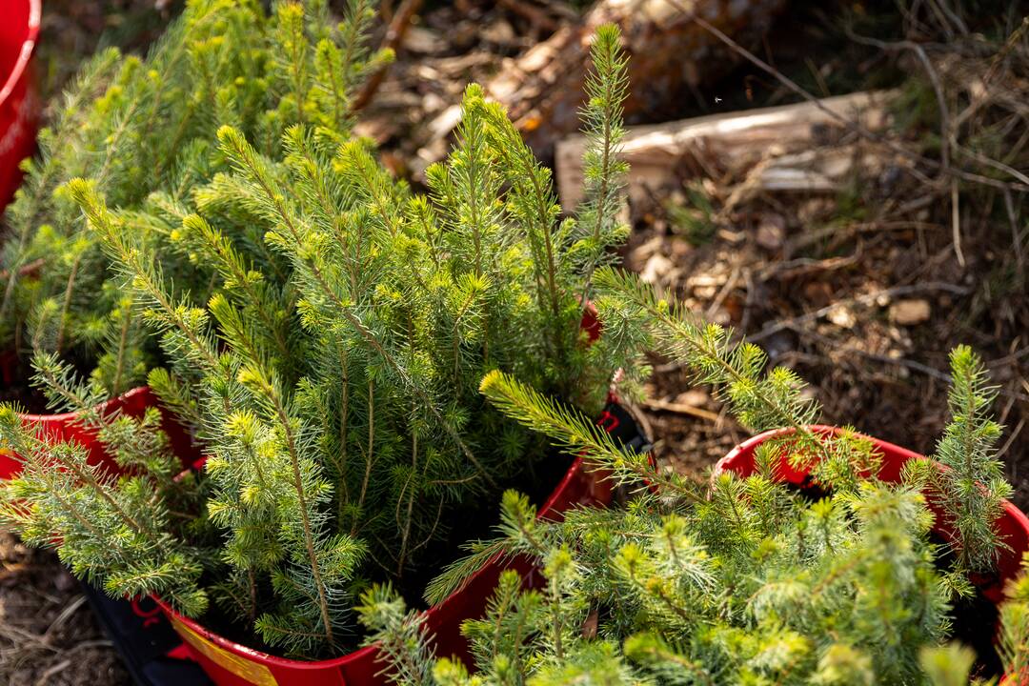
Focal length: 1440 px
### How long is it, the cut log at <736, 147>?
About 0.35 metres

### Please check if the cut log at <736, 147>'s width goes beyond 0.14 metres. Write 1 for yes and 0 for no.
0

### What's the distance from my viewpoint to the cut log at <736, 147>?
About 1.54 metres

